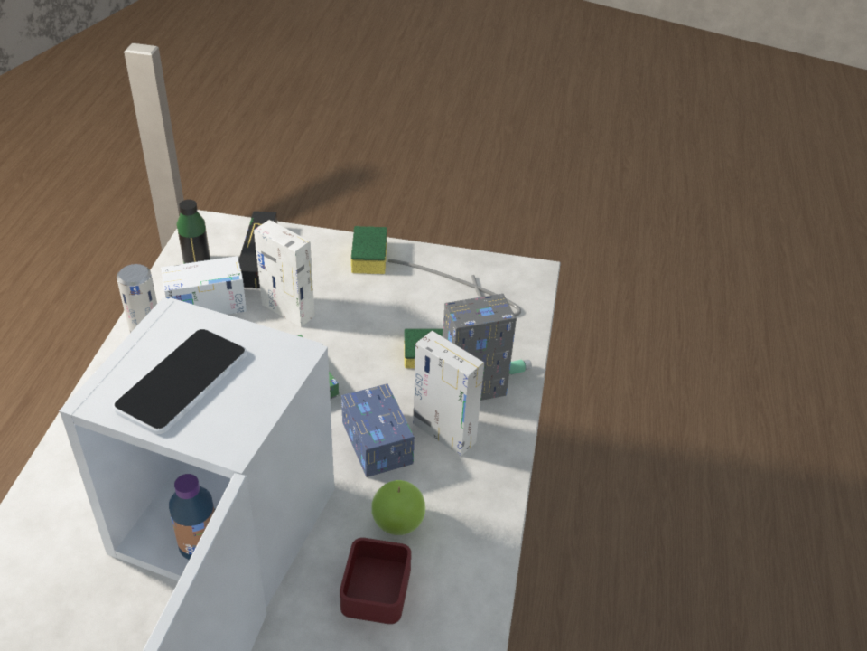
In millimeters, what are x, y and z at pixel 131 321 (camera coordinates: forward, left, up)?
(1566, 491, 7)

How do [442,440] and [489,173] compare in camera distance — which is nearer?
[442,440]

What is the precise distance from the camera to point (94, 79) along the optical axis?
3665 millimetres

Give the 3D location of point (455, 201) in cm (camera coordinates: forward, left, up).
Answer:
(316.6, -7.3, 40.8)

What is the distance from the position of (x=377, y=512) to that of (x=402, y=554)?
0.07m

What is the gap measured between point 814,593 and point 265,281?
139.1 centimetres

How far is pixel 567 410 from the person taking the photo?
249.5 centimetres

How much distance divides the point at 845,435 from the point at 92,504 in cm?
194.2

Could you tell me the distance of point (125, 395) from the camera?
44.07 inches

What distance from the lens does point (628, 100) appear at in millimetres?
3700

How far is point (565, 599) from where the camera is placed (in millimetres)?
2085

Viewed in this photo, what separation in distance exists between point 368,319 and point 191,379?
1.831 ft

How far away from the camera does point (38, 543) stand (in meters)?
1.31

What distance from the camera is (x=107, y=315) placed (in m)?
2.70

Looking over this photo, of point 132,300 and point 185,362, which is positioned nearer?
point 185,362

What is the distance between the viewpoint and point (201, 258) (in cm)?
172.8
